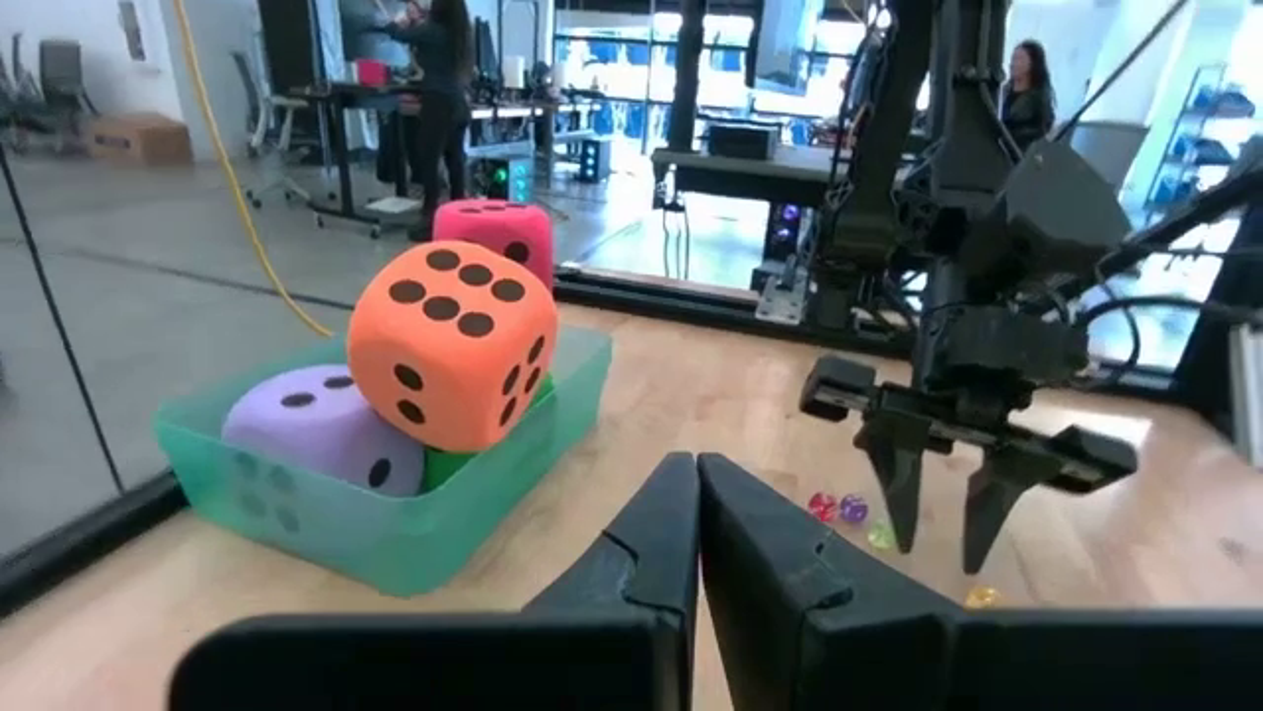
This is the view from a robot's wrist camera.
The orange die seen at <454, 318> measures 0.09 meters across.
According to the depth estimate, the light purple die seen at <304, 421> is 0.33 meters from the camera.
